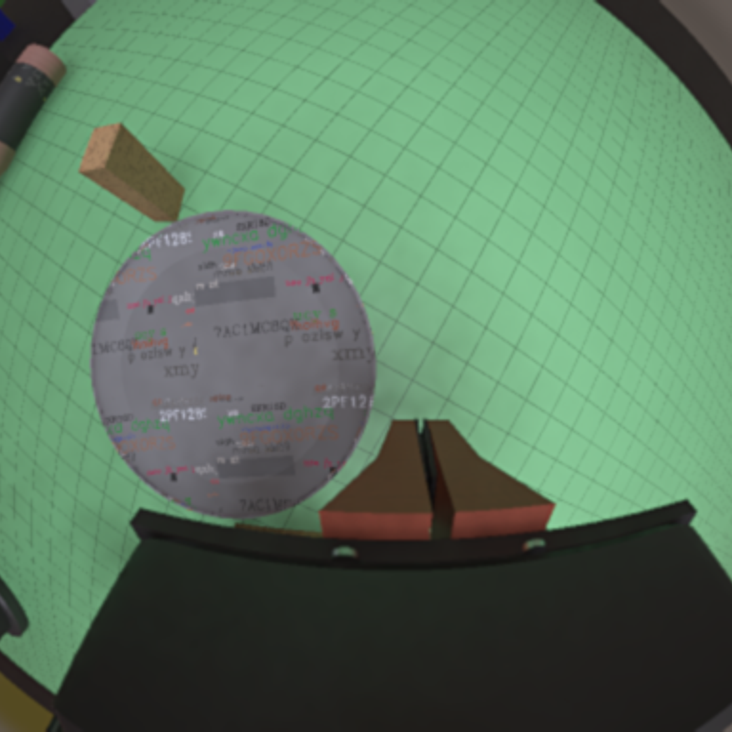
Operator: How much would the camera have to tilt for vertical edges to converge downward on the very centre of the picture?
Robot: 8 deg
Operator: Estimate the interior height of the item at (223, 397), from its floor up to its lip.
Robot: 0.3 inches
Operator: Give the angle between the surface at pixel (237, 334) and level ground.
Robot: 0 deg
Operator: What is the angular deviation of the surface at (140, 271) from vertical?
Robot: 64 deg
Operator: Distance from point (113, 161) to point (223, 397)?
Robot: 4.4 inches
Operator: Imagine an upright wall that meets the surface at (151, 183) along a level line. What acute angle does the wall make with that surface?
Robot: 0 deg
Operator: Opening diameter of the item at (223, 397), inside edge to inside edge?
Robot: 5.7 inches
